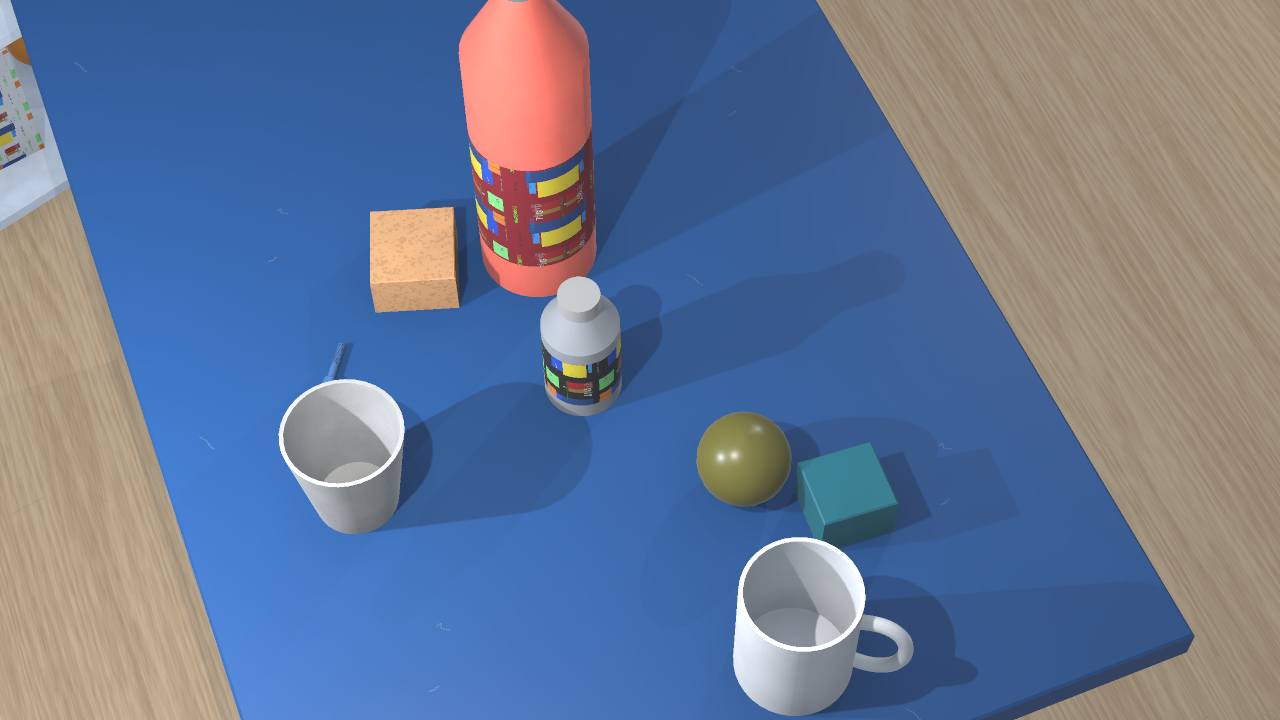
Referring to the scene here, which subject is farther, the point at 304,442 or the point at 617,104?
the point at 617,104

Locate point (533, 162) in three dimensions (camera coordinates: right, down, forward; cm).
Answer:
(-7.4, -13.7, 146.4)

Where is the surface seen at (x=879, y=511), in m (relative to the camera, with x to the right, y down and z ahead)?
(0.165, 0.104, 1.457)

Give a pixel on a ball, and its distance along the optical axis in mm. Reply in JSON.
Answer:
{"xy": [744, 459], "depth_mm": 1453}

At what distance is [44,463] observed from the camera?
239.8cm

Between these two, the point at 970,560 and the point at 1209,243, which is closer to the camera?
the point at 970,560

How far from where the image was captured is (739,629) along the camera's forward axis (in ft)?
4.505

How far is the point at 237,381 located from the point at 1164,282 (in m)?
1.338

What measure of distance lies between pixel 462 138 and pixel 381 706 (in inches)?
19.19

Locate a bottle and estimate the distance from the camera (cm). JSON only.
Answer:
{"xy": [581, 349], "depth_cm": 147.5}

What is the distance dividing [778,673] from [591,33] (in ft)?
2.027

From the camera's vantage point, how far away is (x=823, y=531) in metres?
1.455

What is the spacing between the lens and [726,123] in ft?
5.552

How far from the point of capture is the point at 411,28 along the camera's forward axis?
5.735 feet

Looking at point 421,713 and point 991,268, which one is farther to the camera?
point 991,268

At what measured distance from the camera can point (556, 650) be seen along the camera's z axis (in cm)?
144.4

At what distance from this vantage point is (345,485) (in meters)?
1.411

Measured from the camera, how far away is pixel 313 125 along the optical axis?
169.3cm

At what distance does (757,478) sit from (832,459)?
5.8 cm
